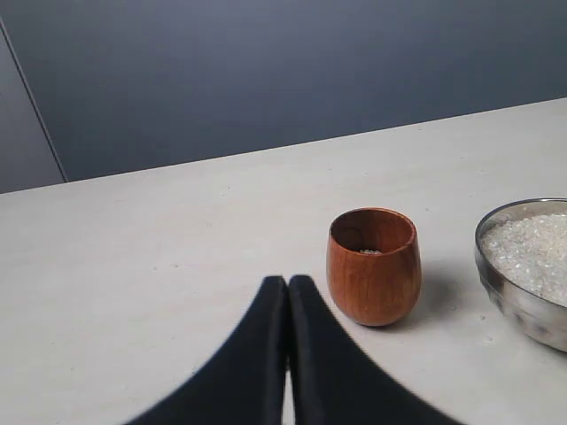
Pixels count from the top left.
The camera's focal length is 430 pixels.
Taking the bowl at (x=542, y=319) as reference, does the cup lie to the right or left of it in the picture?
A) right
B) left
B
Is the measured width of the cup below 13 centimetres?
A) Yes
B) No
A
